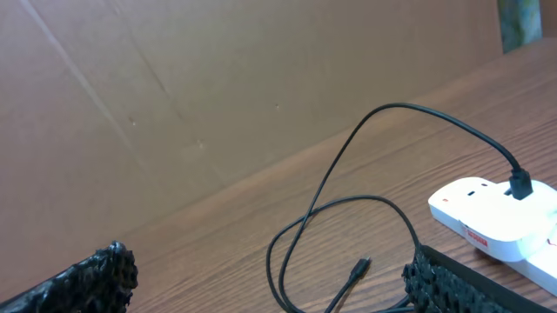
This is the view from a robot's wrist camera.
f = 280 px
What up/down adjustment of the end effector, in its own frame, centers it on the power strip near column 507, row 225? 70 mm down
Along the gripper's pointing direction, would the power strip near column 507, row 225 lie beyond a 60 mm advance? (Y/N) Y
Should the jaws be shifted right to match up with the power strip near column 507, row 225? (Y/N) Y
